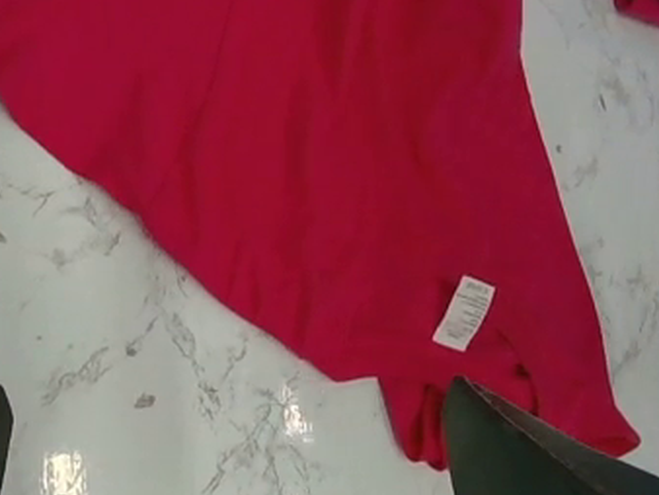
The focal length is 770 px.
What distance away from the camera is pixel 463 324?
1.539 ft

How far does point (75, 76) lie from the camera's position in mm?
362

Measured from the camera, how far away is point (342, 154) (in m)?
0.46

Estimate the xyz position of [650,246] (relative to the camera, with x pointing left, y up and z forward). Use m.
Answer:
(-0.252, -0.001, 0.642)

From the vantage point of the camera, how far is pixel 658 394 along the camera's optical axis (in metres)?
0.61

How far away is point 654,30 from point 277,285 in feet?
1.59

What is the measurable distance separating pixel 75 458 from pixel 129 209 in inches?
4.85

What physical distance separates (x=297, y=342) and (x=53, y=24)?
20.2cm

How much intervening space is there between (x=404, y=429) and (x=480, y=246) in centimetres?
13.5

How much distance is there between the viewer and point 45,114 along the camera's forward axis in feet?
1.16

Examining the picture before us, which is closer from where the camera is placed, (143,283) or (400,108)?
(143,283)

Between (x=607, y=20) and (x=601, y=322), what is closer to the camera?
(x=601, y=322)

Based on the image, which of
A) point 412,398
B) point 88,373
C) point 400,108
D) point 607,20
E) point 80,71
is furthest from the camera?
point 607,20

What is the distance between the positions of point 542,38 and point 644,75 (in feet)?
0.43

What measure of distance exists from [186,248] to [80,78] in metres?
0.10

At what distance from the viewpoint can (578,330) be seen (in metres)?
0.54

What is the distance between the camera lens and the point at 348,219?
44.7 cm

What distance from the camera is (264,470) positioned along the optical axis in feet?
1.26

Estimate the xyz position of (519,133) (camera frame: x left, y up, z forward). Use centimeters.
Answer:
(-13.0, 7.8, 56.0)

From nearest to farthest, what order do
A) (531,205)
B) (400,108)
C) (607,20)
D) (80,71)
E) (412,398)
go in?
1. (80,71)
2. (412,398)
3. (400,108)
4. (531,205)
5. (607,20)

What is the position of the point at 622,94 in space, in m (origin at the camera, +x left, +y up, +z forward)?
(-0.236, 0.123, 0.665)

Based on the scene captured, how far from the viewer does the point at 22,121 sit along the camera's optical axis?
1.134 feet

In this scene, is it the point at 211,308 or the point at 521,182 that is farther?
the point at 521,182
